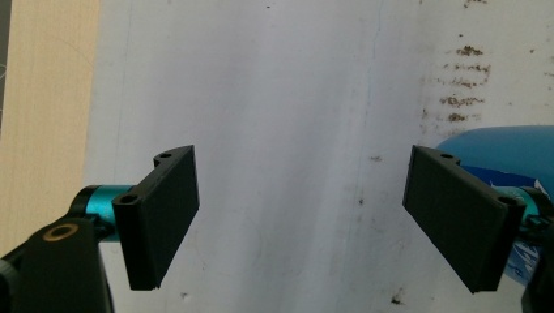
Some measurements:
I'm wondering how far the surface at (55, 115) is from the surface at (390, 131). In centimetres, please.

about 26.5 cm

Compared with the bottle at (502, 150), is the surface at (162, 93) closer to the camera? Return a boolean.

false

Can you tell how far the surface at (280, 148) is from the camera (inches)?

about 8.0 in

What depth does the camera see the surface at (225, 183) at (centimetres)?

about 20.7 cm

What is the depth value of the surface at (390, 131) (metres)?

about 0.196 m

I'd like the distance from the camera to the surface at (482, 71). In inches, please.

about 7.4 in

